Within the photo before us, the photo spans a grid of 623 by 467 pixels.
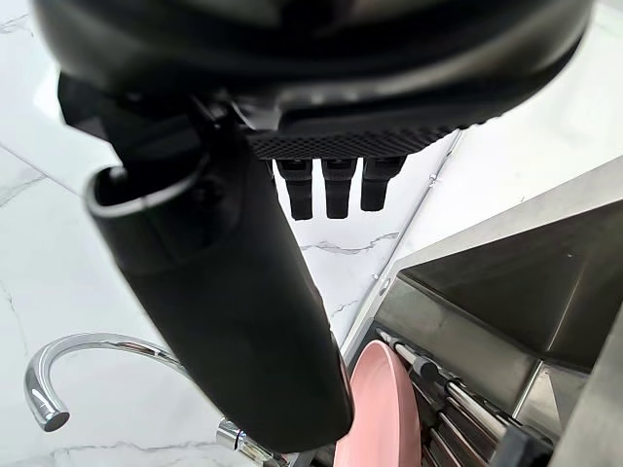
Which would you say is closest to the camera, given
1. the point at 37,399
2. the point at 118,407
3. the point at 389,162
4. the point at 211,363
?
the point at 211,363

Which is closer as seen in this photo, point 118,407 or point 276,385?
point 276,385

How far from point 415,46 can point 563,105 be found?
69.9 cm

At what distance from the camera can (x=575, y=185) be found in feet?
0.391

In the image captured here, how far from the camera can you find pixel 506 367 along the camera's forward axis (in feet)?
1.178

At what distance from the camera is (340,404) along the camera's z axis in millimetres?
79

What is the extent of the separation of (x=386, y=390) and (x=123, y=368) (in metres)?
0.476

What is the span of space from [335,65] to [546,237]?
0.467 feet

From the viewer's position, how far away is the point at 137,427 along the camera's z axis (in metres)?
0.504

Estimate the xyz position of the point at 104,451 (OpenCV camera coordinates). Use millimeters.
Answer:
(-363, 370, 499)

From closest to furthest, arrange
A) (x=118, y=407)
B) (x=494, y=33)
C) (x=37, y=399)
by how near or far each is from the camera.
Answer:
(x=494, y=33)
(x=37, y=399)
(x=118, y=407)

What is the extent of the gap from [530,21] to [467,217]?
1.756 ft

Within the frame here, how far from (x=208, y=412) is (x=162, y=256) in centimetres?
56.3

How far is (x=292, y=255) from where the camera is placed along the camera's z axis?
0.065 metres

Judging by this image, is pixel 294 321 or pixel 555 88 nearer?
pixel 294 321

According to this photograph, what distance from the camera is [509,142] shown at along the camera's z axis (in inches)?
21.03

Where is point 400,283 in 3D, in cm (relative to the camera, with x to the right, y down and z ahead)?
(11.2, 6.1, 38.6)

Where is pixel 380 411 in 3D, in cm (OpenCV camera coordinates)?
(6.3, 17.1, 28.8)

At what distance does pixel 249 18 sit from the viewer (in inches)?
1.50

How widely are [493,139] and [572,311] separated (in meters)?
0.448

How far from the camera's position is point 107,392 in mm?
512

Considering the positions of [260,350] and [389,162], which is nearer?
[260,350]

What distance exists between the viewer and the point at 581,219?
112 millimetres
